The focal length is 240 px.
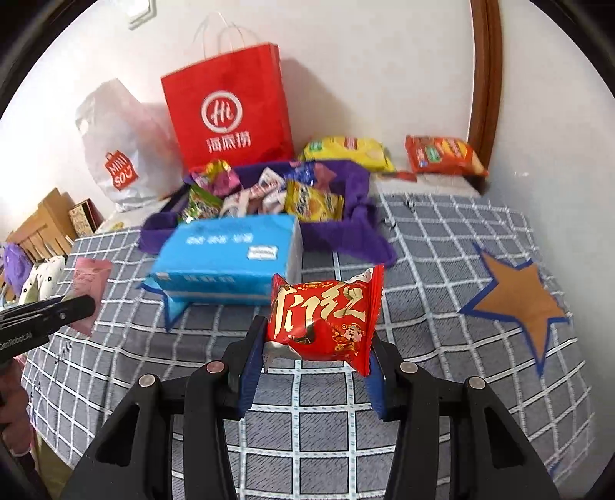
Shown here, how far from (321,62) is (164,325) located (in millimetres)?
542

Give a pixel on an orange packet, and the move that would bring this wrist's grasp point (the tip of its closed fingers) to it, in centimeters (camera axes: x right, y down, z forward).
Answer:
(442, 154), offset (28.0, -27.0, 28.9)

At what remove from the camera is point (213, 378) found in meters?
0.068

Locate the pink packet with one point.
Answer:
[90, 284]

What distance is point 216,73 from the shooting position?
29.2cm

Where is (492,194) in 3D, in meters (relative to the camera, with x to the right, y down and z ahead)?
(0.453, -0.169, 0.450)

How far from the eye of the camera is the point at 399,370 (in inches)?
2.92

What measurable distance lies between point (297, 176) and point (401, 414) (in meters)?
0.288

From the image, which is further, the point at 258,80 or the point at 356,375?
the point at 258,80

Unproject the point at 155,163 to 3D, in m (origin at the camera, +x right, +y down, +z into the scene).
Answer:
(-0.337, -0.211, 0.393)

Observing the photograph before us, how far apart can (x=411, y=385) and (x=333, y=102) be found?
53.7 centimetres

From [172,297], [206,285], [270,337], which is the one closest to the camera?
[270,337]

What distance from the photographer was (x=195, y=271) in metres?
0.203

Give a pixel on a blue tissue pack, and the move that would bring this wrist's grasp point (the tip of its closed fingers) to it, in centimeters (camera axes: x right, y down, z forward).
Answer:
(230, 265), offset (-7.4, -3.4, 7.4)

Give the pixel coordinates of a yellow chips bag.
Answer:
[345, 152]

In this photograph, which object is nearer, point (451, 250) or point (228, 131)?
point (451, 250)

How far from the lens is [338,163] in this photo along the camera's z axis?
1.316 feet

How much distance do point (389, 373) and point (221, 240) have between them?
0.200 meters

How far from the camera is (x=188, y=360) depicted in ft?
0.635

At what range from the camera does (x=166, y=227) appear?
1.119ft

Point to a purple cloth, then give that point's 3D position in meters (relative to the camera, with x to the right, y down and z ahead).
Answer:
[345,230], at (0.037, -0.035, 0.263)

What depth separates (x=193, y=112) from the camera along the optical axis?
1.132ft
